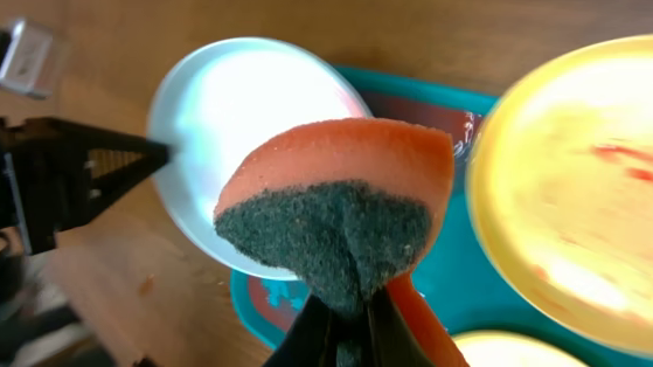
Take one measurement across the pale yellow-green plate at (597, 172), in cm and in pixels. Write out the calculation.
True size ≈ 18.4 cm
Edge pixels: (596, 46), (596, 339)
Apparent size = 339 - 46 = 293 px
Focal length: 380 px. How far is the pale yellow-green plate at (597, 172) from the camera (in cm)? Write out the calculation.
Distance = focal length · true size / apparent size = 380 · 18.4 / 293 = 23.9 cm
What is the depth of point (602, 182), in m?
0.243
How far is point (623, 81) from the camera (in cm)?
22.5
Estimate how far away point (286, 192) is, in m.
0.079
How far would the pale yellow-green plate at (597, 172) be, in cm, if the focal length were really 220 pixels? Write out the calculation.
Distance = focal length · true size / apparent size = 220 · 18.4 / 293 = 13.8 cm
